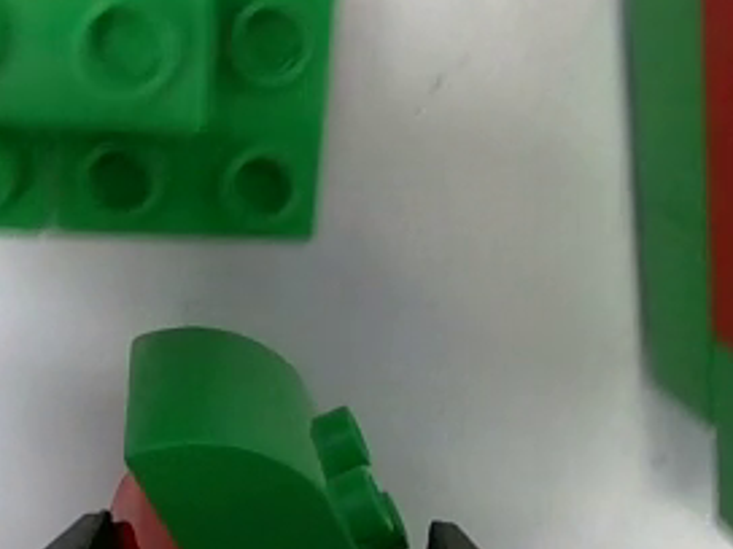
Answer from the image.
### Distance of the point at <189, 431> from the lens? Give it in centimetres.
About 11.5 cm

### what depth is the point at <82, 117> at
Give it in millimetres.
About 100 mm

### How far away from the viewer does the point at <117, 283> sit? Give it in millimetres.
About 154 mm

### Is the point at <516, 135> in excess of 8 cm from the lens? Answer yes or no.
Yes

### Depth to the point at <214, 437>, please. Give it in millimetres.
About 115 mm

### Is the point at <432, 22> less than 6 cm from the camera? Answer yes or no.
No

